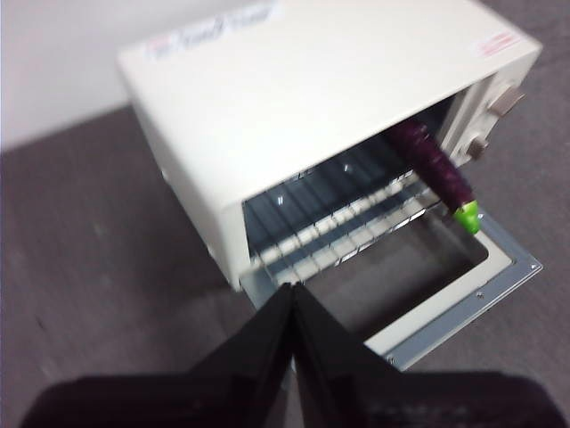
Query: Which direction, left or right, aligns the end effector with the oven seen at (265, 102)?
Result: left
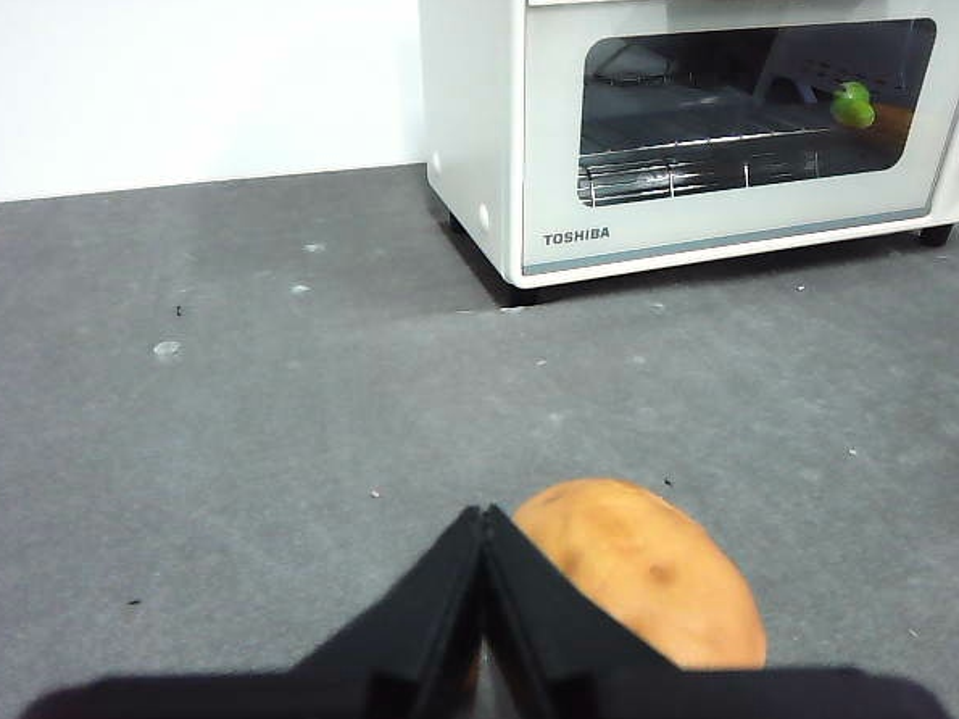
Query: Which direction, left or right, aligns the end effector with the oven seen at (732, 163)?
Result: right
